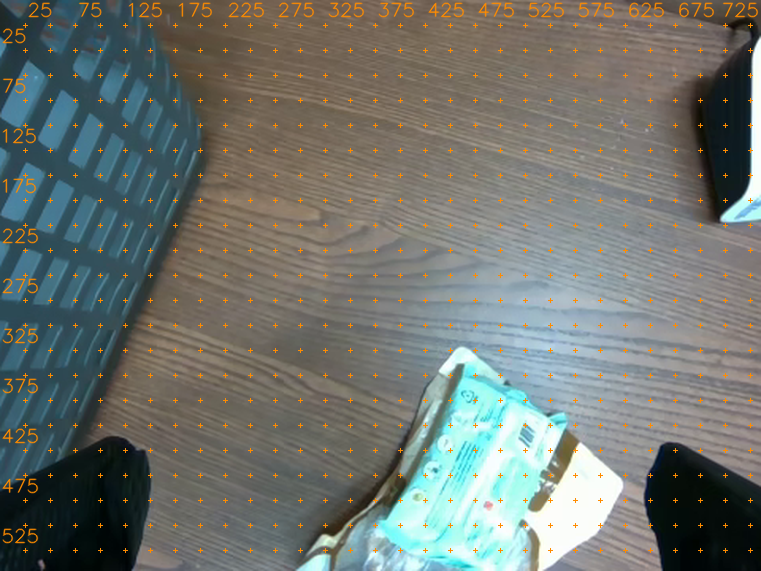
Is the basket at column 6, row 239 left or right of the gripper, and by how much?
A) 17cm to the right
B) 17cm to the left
B) 17cm to the left
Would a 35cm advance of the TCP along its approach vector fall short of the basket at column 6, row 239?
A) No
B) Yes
A) No
